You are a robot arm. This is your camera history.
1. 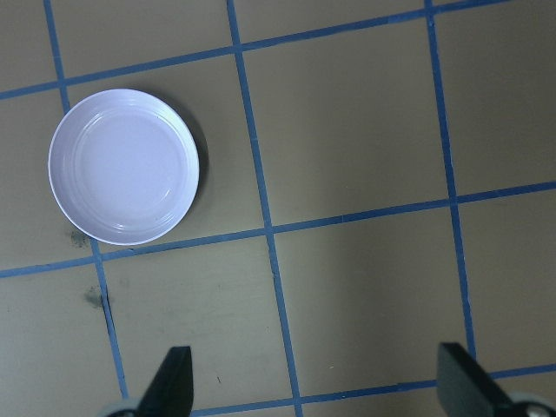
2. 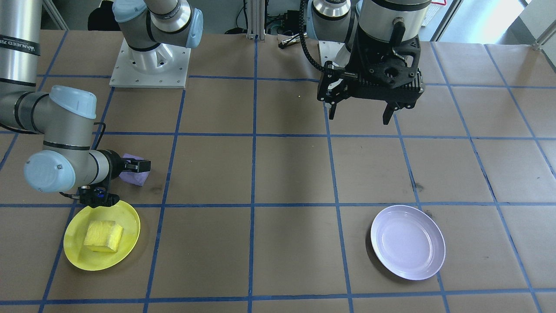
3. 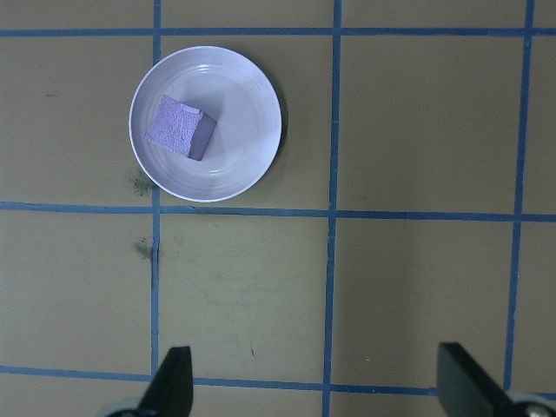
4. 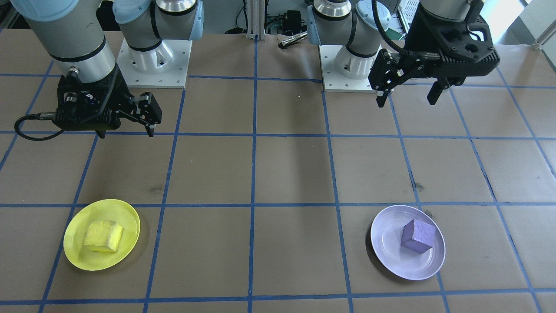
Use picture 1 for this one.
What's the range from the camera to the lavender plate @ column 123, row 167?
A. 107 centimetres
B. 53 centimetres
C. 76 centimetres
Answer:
B
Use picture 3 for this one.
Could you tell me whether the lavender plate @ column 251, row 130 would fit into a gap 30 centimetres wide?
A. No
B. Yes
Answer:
B
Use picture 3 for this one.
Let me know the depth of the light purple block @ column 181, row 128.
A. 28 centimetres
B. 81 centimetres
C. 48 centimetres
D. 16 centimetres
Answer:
C
